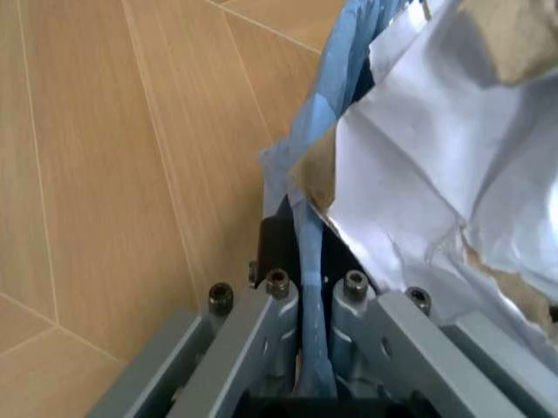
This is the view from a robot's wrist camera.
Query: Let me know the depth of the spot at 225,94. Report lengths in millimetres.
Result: Around 424 mm.
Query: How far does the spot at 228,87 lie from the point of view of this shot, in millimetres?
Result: Maybe 429 mm.
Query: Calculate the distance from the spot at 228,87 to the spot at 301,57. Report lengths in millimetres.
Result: Estimated: 123 mm.
